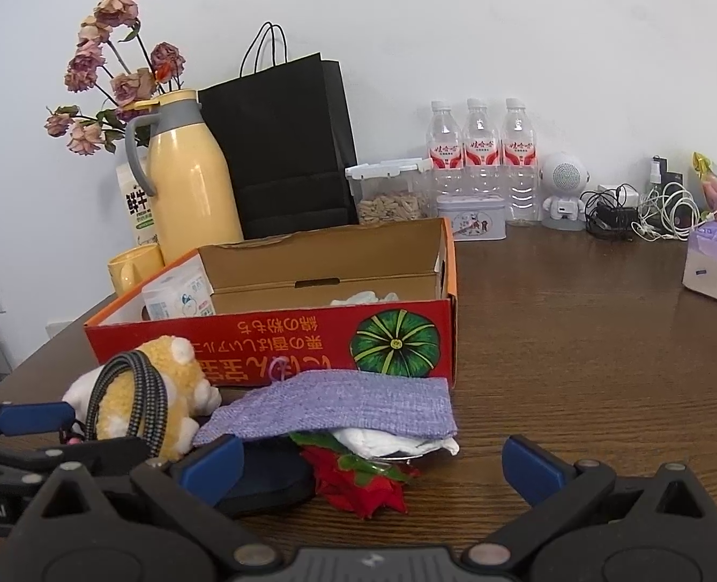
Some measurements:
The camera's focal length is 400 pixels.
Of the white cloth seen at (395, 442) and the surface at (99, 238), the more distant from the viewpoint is the surface at (99, 238).
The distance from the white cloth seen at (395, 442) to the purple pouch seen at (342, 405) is 3.7 cm.
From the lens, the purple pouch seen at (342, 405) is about 19.2 cm away.
